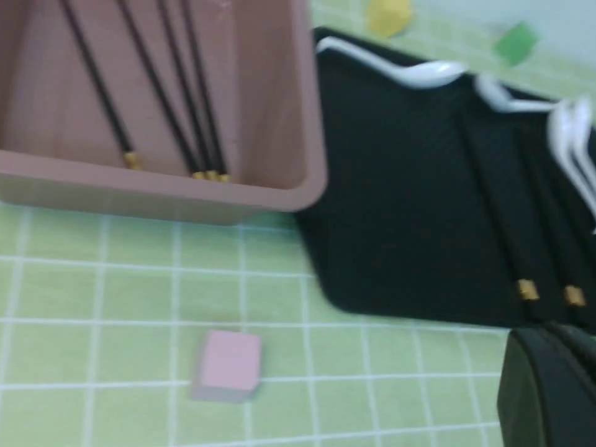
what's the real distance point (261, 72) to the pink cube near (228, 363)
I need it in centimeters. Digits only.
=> 24.6
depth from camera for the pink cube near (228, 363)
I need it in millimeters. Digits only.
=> 341
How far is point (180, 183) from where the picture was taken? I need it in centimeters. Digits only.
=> 32.7
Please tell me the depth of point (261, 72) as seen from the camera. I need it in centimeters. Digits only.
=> 46.8
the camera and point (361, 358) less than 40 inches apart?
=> Yes
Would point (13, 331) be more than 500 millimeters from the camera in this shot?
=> No
